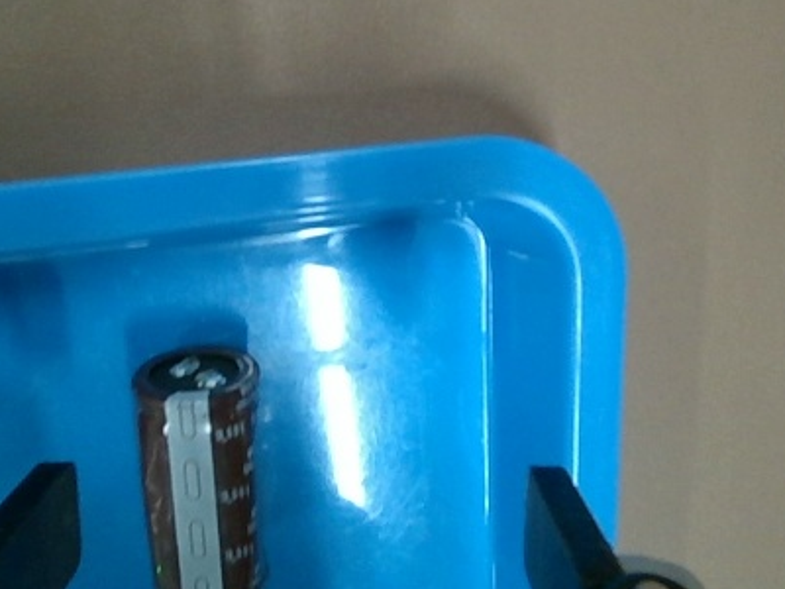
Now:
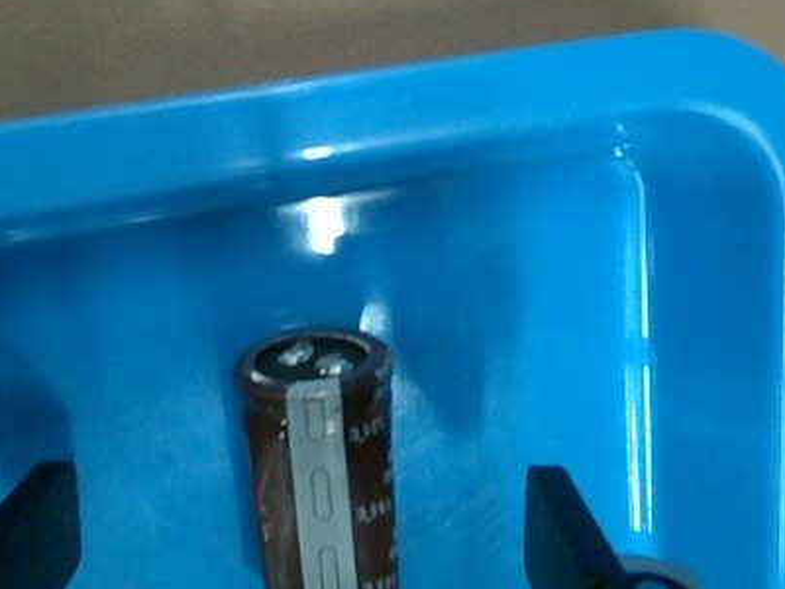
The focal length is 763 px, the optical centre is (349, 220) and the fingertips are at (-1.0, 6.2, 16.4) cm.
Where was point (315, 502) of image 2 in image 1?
[187, 485]
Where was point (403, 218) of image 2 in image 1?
[285, 261]
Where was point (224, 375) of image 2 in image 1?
[130, 379]
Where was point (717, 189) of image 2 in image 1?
[536, 258]
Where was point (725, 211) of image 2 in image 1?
[541, 275]
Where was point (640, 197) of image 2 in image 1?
[483, 253]
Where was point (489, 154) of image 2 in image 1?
[354, 217]
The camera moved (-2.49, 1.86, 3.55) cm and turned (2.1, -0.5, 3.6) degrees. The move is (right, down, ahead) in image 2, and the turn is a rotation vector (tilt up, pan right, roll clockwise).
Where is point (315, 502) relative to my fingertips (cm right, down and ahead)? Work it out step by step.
Same point in image 1: (187, 485)
Lens distortion: small
With the camera's turn undone = (187, 485) rotated by (-2.1, 0.5, -3.6) degrees = (210, 526)
Shift in x = 210 - 315 = -105 px
Pixels from centre = 210 - 349 = -139 px
Depth = (focal length * move right - pixels from centre * move ahead) / shift = (763 * (-2.49) - (-139) * 3.55) / (-105) = (-1899.87 - (-493.45)) / (-105) = -1406.42 / (-105) = 13.4 cm
Right of the camera = (x - centre x) * depth / focal length = (315 - 349) * 13.4 / 763 = -0.6 cm
Down from the camera = (y - centre y) * depth / focal length = (502 - 220) * 13.4 / 763 = 5.0 cm
Offset = (right, down, depth) - fingertips = (-0.6, 5.0, 13.4) - (-1.0, 6.2, 16.4) = (0.4, -1.2, -3.0) cm
Between the fingers? maybe
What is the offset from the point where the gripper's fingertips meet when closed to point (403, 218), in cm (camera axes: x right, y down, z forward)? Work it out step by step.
Same point in image 1: (285, 261)
Lens distortion: small
With the camera's turn undone = (285, 261) rotated by (-2.1, 0.5, -3.6) degrees = (295, 293)
Shift in x = 295 - 403 = -108 px
Pixels from centre = 295 - 349 = -54 px
Depth = (focal length * move right - pixels from centre * move ahead) / shift = (763 * (-2.49) - (-54) * 3.55) / (-108) = (-1899.87 - (-191.7)) / (-108) = -1708.17 / (-108) = 15.8 cm
Right of the camera = (x - centre x) * depth / focal length = (403 - 349) * 15.8 / 763 = 1.1 cm
Down from the camera = (y - centre y) * depth / focal length = (218 - 220) * 15.8 / 763 = 0.0 cm
Offset = (right, down, depth) - fingertips = (1.1, 0.0, 15.8) - (-1.0, 6.2, 16.4) = (2.1, -6.2, -0.6) cm
Between the fingers? no
